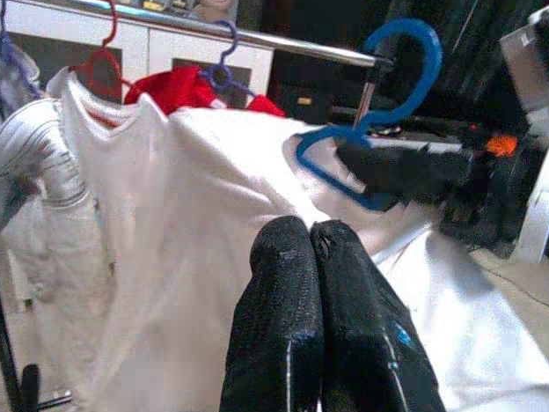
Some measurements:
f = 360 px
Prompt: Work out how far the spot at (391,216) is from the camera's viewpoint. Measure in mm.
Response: 197 mm or so.

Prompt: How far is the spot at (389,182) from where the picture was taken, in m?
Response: 0.196 m or so.

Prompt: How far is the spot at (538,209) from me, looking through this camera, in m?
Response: Roughly 0.153 m.

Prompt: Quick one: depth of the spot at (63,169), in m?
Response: 0.425 m, roughly.

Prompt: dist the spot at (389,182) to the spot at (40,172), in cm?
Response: 40.9 cm

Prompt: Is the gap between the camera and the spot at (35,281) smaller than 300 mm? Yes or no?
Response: No.

